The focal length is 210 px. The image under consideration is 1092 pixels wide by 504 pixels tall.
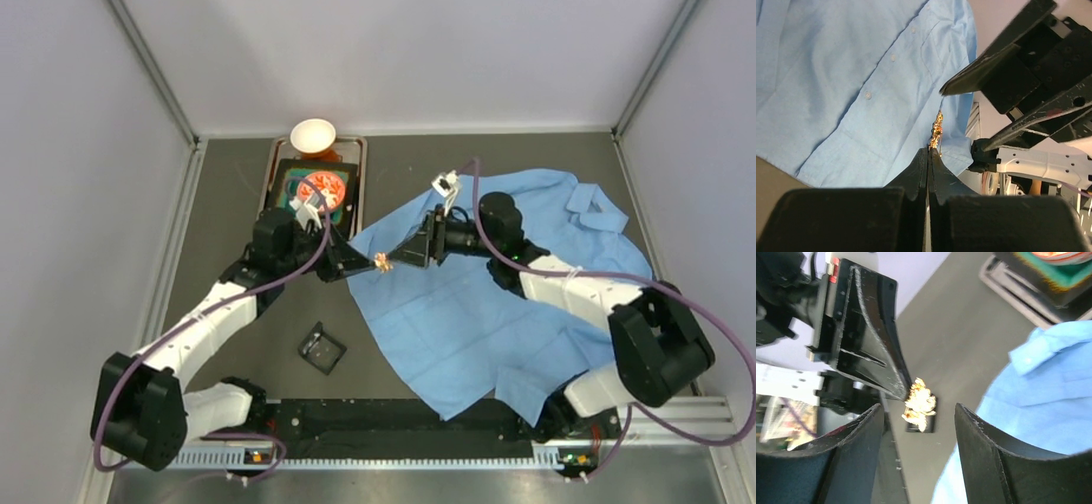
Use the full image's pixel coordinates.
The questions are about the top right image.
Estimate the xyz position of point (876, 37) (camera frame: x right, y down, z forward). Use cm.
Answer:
(-7.9, -14.0, 32.3)

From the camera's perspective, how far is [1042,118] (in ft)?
0.508

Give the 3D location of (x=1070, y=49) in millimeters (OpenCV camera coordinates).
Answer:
(123, -66, 174)

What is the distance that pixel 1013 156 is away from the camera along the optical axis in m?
0.495

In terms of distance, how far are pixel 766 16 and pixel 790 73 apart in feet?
0.180

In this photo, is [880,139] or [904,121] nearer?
[880,139]

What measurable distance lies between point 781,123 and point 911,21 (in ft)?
0.956

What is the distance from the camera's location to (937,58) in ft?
1.612

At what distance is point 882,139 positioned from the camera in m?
0.356

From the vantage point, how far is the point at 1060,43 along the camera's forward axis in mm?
177

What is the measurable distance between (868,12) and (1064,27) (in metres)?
0.254

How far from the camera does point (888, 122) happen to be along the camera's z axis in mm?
369

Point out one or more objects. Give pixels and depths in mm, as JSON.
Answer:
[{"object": "brooch", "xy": [937, 127], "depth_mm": 149}]

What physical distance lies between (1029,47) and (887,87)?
9.06 inches

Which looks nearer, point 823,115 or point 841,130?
point 823,115

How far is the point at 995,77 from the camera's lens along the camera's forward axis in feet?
0.704

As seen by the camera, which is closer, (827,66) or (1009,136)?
(1009,136)

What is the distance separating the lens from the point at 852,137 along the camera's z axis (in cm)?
30.0
